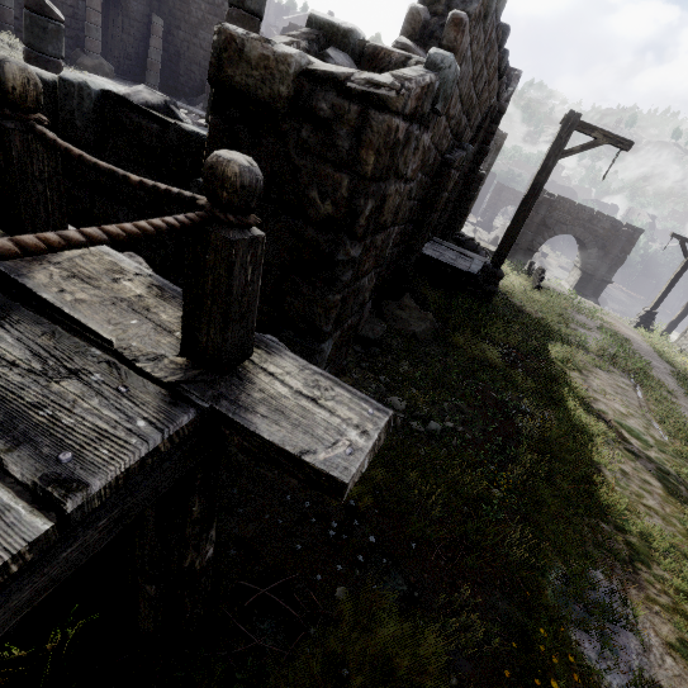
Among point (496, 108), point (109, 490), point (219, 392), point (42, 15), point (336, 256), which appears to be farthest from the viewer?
point (496, 108)

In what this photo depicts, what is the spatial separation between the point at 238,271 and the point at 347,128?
182cm

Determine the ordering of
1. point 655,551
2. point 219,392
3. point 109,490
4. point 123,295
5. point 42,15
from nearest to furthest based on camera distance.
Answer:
1. point 109,490
2. point 219,392
3. point 123,295
4. point 655,551
5. point 42,15

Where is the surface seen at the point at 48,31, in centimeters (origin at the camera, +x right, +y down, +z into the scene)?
(-469, -500, 681)

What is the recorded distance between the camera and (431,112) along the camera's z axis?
3421 millimetres

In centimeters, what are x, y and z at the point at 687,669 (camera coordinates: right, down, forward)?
(275, 261, 307)

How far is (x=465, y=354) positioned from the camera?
7.41m

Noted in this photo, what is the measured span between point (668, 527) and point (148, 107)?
282 inches

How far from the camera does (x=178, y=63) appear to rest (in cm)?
2344

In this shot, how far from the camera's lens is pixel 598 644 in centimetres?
309

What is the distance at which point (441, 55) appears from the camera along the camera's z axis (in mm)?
3188

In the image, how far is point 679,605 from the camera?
11.8 feet

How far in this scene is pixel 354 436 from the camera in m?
1.59

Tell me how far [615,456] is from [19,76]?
23.0 feet

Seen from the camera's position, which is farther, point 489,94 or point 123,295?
point 489,94

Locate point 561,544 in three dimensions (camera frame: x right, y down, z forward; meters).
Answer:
(2.21, 2.02, 3.95)

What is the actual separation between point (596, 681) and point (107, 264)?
4.19 meters

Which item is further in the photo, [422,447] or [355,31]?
[422,447]

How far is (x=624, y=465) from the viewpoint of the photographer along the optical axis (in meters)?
5.59

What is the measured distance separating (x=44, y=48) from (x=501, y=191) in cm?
5696

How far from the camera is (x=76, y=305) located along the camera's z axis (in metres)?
1.70

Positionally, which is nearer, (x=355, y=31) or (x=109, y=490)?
(x=109, y=490)

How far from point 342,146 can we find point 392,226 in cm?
123
